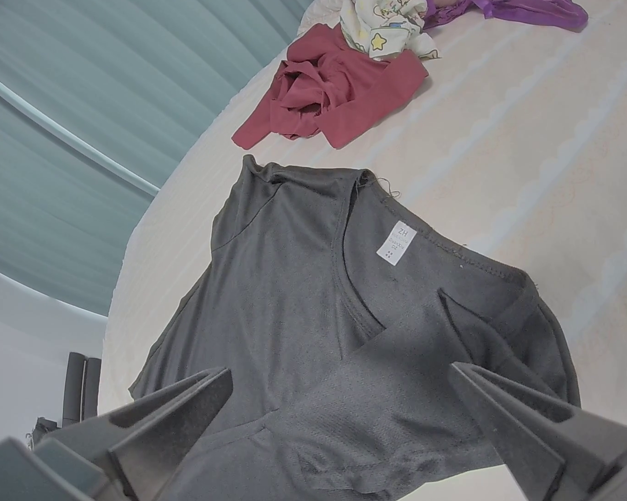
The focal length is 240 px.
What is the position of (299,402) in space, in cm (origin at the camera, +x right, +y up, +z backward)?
(-1.2, -11.6, -16.4)

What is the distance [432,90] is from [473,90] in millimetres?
51

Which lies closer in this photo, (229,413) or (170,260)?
(229,413)

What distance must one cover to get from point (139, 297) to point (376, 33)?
0.82 m

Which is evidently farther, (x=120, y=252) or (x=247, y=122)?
(x=120, y=252)

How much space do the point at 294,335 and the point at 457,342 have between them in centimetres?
13.4

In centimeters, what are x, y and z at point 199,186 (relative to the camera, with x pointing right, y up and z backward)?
(-32.7, 18.1, -63.5)

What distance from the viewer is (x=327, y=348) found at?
0.584 feet

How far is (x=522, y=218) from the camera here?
12.5cm

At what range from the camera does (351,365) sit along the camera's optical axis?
0.14 metres

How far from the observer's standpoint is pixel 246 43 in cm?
112.0

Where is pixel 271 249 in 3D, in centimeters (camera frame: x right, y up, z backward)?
(-4.8, 0.1, -27.2)

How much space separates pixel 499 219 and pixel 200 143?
46.61 inches

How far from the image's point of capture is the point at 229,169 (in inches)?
20.39

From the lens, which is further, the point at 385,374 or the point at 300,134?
the point at 300,134

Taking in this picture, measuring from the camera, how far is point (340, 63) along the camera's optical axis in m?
0.29

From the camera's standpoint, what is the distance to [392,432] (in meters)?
0.12

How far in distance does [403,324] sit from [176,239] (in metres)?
0.59

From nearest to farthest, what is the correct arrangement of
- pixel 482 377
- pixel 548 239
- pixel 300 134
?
pixel 482 377
pixel 548 239
pixel 300 134

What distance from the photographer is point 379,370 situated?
0.434ft

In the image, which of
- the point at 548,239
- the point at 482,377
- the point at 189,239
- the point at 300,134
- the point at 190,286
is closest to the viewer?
the point at 482,377

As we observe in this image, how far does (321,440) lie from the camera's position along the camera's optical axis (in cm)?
13.7

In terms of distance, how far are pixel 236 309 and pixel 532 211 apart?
29.3 cm
